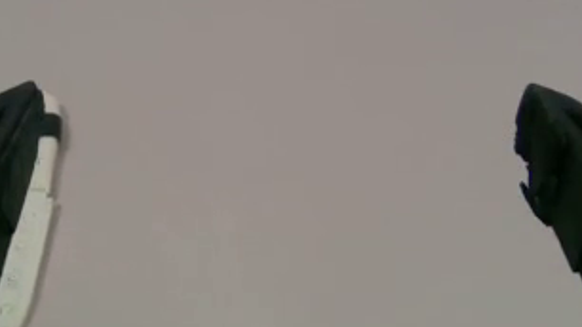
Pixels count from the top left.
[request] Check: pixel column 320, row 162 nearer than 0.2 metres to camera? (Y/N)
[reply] N
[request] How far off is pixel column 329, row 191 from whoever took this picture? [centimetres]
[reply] 38.2
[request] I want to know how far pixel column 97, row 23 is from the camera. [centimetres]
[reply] 47.5
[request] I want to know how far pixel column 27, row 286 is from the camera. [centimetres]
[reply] 31.8
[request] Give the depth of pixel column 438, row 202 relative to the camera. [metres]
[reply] 0.384
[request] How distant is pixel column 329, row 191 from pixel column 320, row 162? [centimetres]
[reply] 2.3
